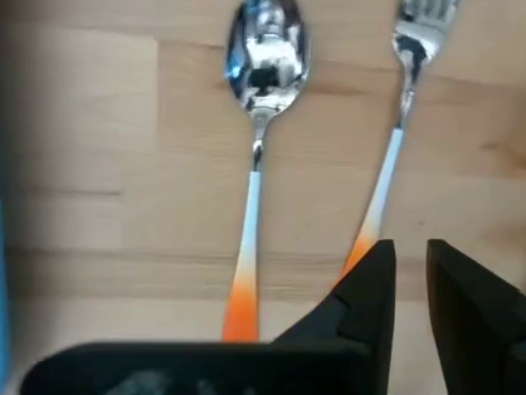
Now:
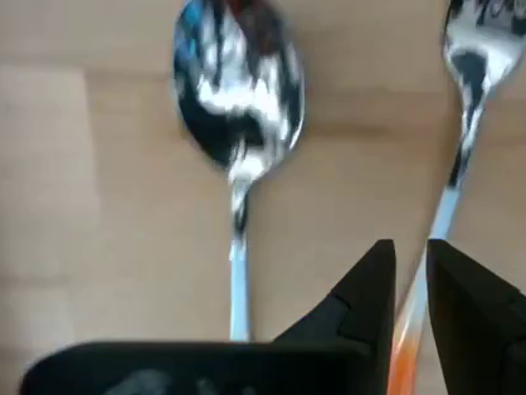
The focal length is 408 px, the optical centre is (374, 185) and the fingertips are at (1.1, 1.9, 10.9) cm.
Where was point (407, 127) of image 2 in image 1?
[370, 90]
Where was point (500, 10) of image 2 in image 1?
[429, 17]
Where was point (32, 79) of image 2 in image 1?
[123, 43]
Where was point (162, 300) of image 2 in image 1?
[194, 211]
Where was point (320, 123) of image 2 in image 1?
[313, 84]
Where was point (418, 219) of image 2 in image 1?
[375, 153]
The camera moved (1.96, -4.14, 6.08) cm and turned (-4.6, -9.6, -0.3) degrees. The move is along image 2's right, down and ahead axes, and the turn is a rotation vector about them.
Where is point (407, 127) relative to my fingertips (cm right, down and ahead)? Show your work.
Match in image 1: (370, 90)
Lens distortion: small
Without the rotation = (370, 90) rotated by (4.6, 9.6, 0.3) degrees = (440, 53)
Shift in y = 53 − 127 = -74 px
Pixels from centre = 53 − 185 = -132 px
Depth = (focal length × move down − pixels from centre × move ahead) ÷ shift = (408 × (-4.14) − (-132) × 6.08) ÷ (-74) = (-1689.12 − (-802.56)) ÷ (-74) = -886.56 ÷ (-74) = 12.0 cm
Right of the camera = (x − centre x) × depth ÷ focal length = (407 − 374) × 12.0 ÷ 408 = 1.0 cm
Down from the camera = (y − centre y) × depth ÷ focal length = (127 − 185) × 12.0 ÷ 408 = -1.7 cm
Offset = (right, down, depth) − fingertips = (1.0, -1.7, 12.0) − (1.1, 1.9, 10.9) = (-0.1, -3.6, 1.1) cm
Between the fingers? no
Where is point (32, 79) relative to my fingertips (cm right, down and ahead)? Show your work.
Match in image 1: (123, 43)
Lens distortion: small
Without the rotation = (123, 43) rotated by (4.6, 9.6, 0.3) degrees = (204, 18)
Shift in x = 204 − 32 = 172 px
Pixels from centre = 204 − 374 = -170 px
Depth = (focal length × move right − pixels from centre × move ahead) ÷ shift = (408 × 1.96 − (-170) × 6.08) ÷ 172 = (799.68 − (-1033.6)) ÷ 172 = 1833.28 ÷ 172 = 10.7 cm
Right of the camera = (x − centre x) × depth ÷ focal length = (32 − 374) × 10.7 ÷ 408 = -9.0 cm
Down from the camera = (y − centre y) × depth ÷ focal length = (79 − 185) × 10.7 ÷ 408 = -2.8 cm
Offset = (right, down, depth) − fingertips = (-9.0, -2.8, 10.7) − (1.1, 1.9, 10.9) = (-10.1, -4.7, -0.2) cm
Between the fingers? no
